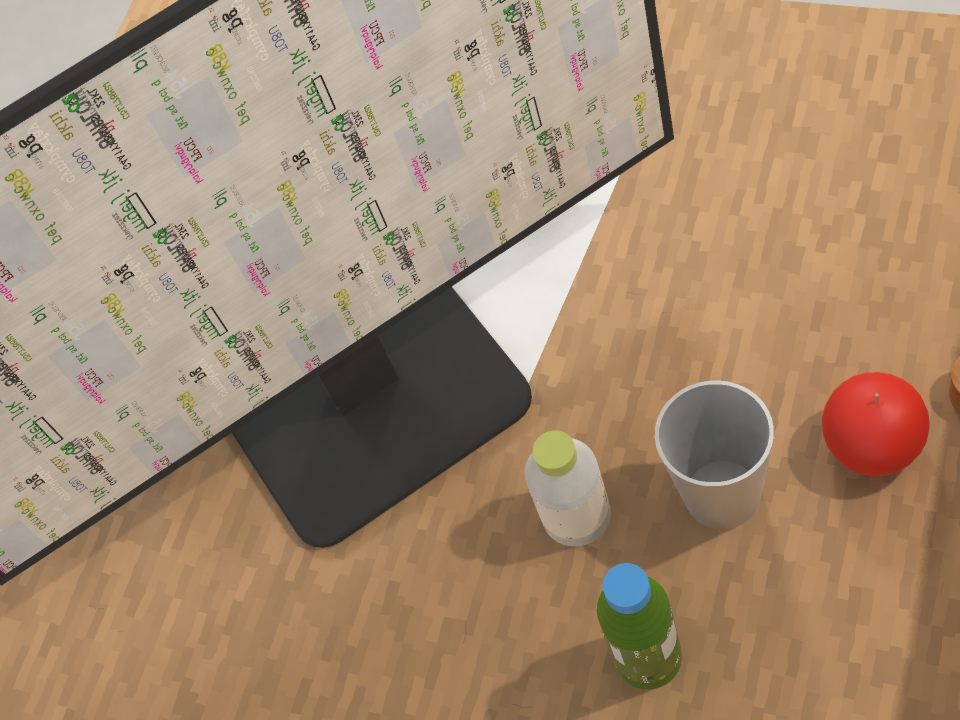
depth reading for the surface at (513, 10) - 40 inches
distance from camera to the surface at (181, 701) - 46 inches
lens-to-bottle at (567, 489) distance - 43 inches
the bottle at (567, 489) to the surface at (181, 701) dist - 13 inches
